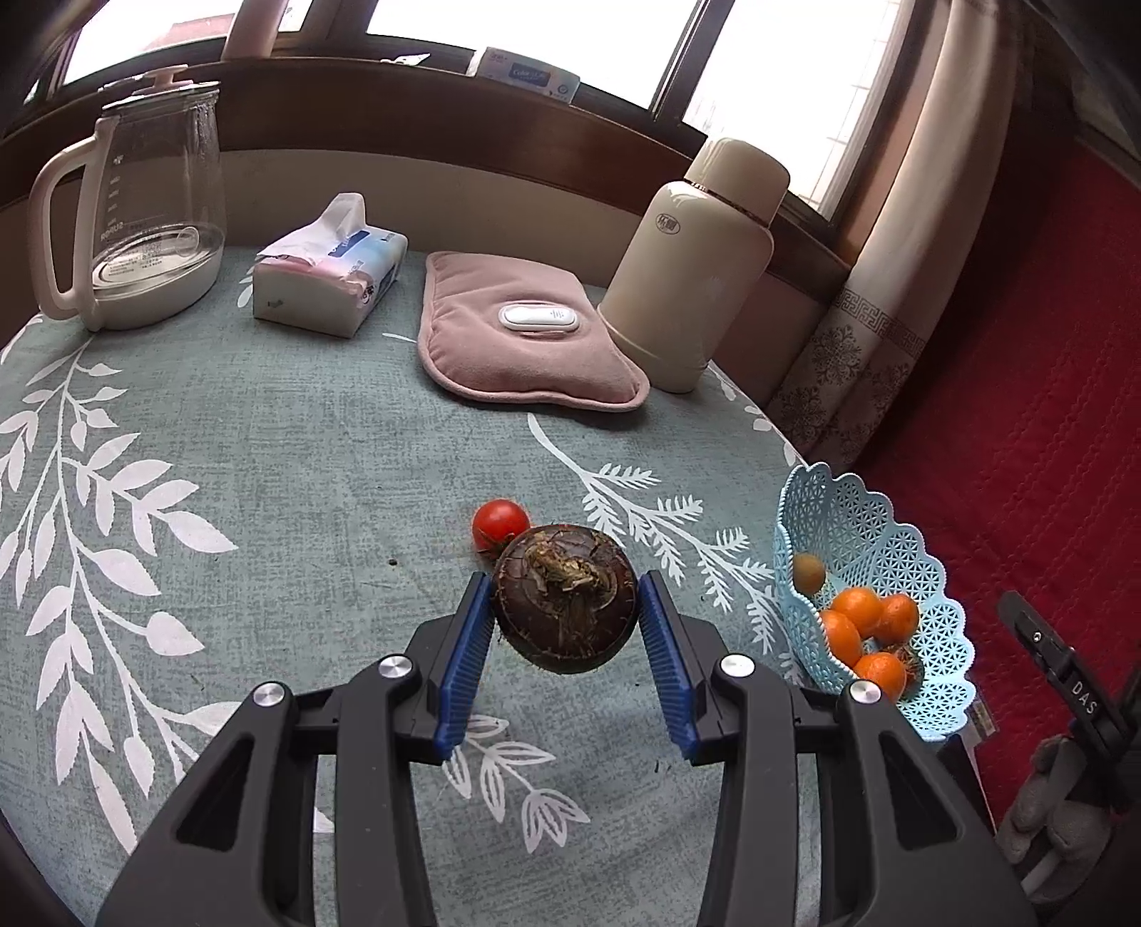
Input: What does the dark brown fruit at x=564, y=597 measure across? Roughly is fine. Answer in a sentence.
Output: My estimate is 4 centimeters.
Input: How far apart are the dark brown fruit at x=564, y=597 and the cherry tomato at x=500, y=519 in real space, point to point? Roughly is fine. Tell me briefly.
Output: Best guess: 9 centimeters.
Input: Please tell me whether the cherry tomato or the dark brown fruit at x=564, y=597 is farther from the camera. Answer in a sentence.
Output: The cherry tomato is the farther one.
